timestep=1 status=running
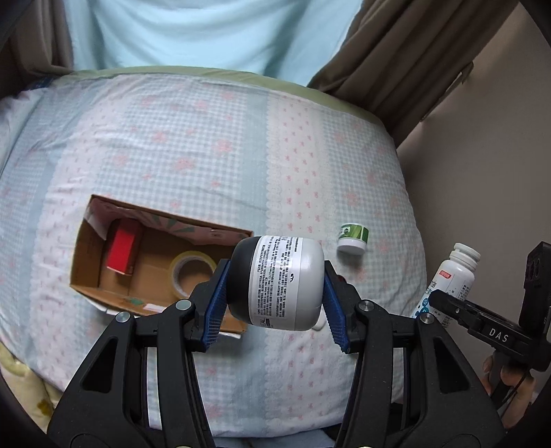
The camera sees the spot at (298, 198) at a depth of 20.1 in.
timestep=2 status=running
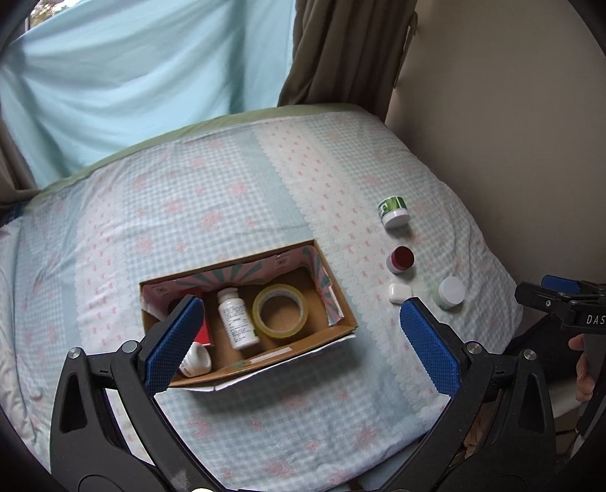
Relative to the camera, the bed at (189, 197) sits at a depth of 20.7 in.
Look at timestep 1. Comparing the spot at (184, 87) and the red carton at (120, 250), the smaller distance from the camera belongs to the red carton at (120, 250).
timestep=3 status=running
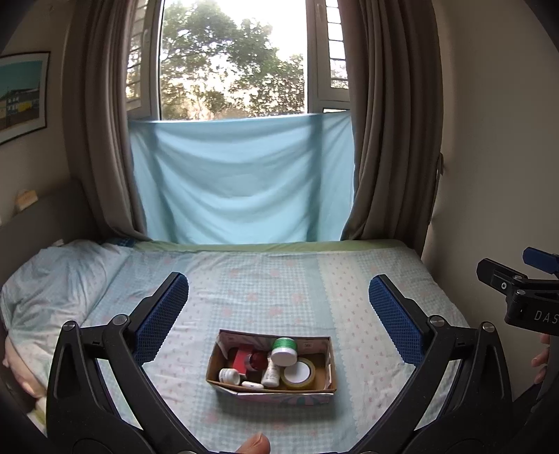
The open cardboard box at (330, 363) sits 17.5 in from the camera.
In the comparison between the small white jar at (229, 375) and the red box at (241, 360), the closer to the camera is the small white jar.
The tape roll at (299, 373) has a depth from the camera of 18.1 in.
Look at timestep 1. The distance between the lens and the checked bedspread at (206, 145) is 19.0 in.
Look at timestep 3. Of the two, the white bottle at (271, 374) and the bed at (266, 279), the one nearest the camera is the white bottle.
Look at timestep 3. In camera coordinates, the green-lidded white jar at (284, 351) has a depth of 18.5 in.
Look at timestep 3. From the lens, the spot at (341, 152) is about 43.5 in away.
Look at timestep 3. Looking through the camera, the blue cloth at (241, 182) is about 45.9 in away.
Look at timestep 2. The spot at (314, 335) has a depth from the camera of 14.8 in.
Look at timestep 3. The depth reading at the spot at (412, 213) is 41.2 in.
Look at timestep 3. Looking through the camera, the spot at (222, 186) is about 46.2 in away.
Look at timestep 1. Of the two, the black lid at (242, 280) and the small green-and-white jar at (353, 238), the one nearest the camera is the black lid.
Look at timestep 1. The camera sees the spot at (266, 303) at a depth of 3.7 in.
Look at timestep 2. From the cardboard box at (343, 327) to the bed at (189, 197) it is 17.9 in.
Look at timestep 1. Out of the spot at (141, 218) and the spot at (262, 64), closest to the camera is the spot at (141, 218).
